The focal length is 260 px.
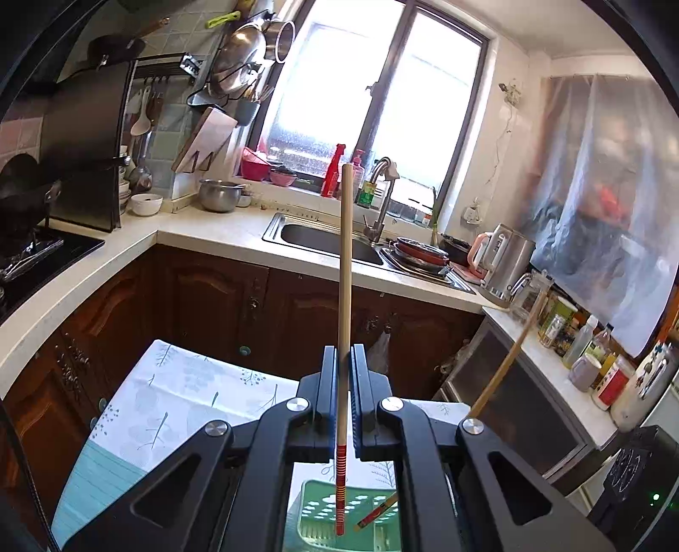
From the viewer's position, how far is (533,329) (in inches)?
31.53

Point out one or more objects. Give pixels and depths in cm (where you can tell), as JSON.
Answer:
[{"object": "tabletop", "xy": [178, 394], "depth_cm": 32.5}, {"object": "kitchen window", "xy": [373, 106]}]

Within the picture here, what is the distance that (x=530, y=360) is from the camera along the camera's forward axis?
0.578 meters

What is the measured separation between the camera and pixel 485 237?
1015mm

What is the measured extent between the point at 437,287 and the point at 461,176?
771mm

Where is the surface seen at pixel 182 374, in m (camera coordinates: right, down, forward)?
(-0.258, 0.144, 0.360)

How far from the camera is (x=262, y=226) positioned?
883mm

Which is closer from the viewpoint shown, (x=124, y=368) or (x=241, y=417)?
(x=241, y=417)

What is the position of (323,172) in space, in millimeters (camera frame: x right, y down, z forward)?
(-75, -596, 1256)

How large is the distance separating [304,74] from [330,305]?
1.213m

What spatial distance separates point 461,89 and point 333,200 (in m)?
1.063

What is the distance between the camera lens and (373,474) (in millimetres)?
310

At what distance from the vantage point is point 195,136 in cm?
61.7

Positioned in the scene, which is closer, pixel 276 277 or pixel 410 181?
pixel 276 277

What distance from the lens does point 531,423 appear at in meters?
0.512

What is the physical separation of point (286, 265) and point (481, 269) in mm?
870

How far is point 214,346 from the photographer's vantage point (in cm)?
77.3

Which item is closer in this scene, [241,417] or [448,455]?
[448,455]
